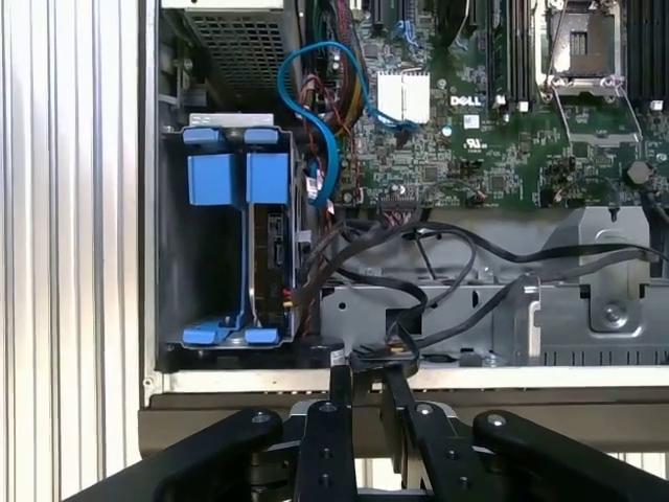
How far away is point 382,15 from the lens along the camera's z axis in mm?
351

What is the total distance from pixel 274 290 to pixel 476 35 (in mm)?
295

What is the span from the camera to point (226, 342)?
0.222 m

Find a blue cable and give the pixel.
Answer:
(324, 136)

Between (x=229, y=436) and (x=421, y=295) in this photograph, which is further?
(x=421, y=295)

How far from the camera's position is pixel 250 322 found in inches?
9.93

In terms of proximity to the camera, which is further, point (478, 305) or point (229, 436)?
point (478, 305)

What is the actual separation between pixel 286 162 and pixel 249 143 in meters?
0.022

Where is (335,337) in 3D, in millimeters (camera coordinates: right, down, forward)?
(1, 53, 271)

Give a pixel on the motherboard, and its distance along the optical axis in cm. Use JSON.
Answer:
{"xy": [490, 116], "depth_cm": 35.7}

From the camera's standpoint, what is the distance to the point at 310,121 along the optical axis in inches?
9.97

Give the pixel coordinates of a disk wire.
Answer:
[379, 354]

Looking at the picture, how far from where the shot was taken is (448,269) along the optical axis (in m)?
0.365

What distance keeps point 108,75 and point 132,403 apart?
0.293 meters

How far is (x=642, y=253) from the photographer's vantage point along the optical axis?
10.06 inches

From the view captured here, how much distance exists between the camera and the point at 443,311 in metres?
0.275

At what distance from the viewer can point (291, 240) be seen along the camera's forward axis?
0.225 meters

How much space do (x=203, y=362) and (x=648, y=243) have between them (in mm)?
291

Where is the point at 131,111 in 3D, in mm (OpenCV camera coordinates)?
(-181, -130, 368)

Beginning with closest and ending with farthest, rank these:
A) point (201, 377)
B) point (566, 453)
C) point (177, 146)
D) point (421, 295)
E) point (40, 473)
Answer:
point (566, 453) < point (201, 377) < point (177, 146) < point (421, 295) < point (40, 473)
